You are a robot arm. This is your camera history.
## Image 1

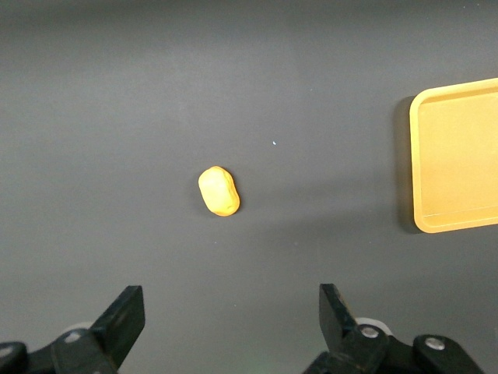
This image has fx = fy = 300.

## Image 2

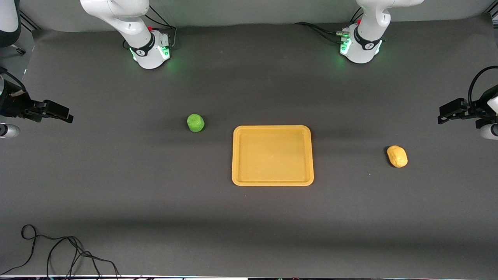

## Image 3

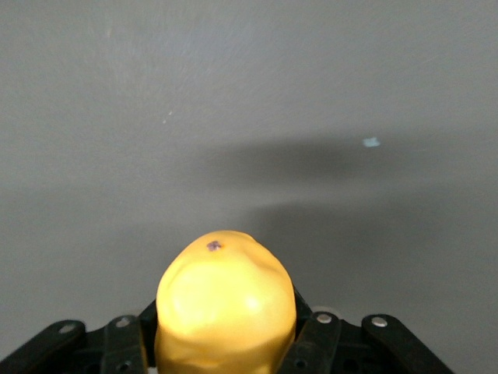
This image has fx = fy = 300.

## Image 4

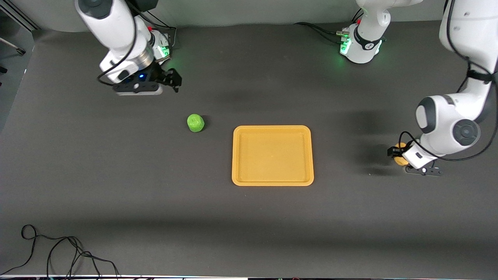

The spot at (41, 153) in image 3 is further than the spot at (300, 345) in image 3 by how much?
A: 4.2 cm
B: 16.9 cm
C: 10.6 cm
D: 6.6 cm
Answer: C
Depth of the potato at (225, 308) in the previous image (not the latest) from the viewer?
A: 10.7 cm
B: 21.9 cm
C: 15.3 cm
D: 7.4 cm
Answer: A
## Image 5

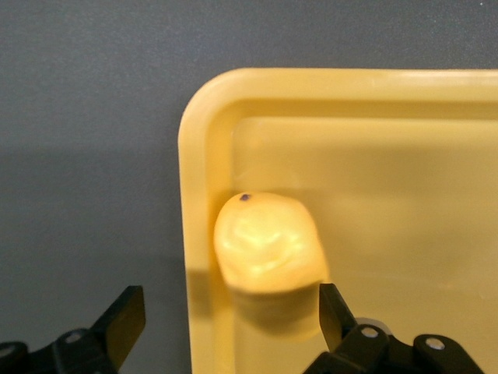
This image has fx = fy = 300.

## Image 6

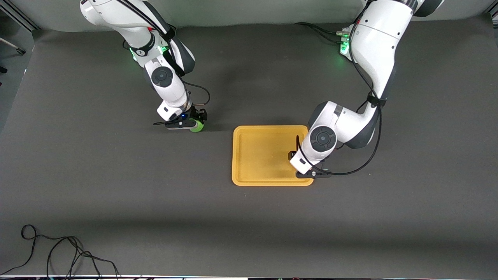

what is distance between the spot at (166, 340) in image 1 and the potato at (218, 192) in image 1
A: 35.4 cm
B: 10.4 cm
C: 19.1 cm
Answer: A
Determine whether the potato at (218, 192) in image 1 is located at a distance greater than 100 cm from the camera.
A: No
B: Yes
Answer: A
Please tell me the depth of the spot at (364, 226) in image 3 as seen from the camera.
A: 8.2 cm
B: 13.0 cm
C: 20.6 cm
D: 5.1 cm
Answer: C
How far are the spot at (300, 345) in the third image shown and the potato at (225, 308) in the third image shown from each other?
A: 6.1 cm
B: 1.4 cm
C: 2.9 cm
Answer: C
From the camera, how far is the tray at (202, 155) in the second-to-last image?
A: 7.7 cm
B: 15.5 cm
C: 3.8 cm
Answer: B
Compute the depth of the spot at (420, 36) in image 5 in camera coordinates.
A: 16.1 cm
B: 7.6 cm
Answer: A
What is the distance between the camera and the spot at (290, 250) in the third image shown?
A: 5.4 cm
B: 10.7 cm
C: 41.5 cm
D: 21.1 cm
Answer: D
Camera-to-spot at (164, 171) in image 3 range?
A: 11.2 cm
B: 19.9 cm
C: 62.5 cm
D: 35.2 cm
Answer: B
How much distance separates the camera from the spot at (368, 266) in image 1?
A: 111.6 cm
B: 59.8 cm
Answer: B
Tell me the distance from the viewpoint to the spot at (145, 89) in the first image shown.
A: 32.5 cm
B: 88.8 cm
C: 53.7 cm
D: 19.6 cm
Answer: C
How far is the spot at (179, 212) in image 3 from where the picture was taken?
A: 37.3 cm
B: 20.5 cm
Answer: B
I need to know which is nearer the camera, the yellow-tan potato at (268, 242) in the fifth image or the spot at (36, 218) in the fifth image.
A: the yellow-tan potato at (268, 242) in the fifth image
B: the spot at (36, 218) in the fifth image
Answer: A
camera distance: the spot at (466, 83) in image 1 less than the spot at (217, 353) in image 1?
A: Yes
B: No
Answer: A
